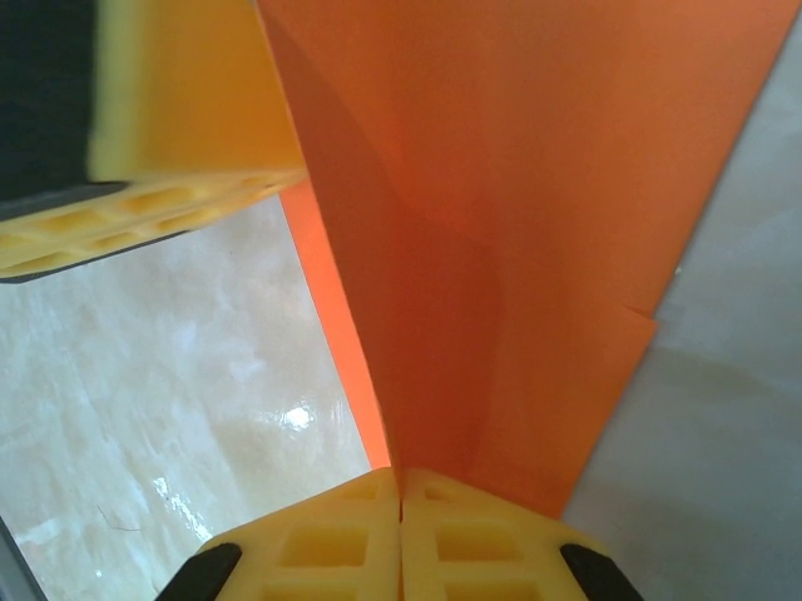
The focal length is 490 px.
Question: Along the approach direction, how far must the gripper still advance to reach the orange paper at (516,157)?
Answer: 0.019 m

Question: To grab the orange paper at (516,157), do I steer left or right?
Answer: Right

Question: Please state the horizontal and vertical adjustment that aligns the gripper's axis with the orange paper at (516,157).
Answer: Right: 0.019 m, up: 0.059 m

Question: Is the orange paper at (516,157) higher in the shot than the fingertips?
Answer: Yes

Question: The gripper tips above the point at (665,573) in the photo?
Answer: Yes

